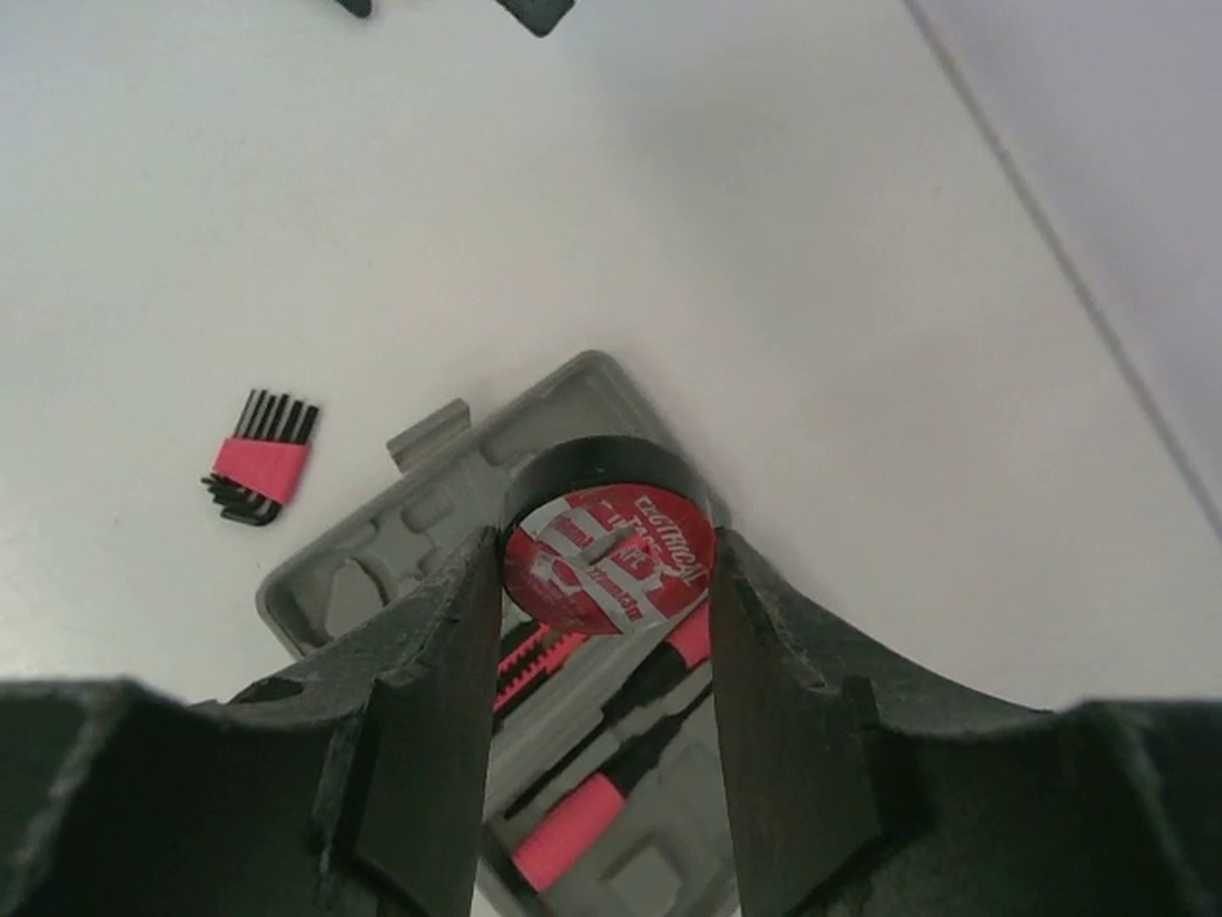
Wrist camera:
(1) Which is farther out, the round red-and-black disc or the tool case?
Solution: The tool case.
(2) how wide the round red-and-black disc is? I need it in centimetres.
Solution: 3.8 cm.
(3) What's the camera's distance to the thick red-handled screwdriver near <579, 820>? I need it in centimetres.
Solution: 32.5 cm.
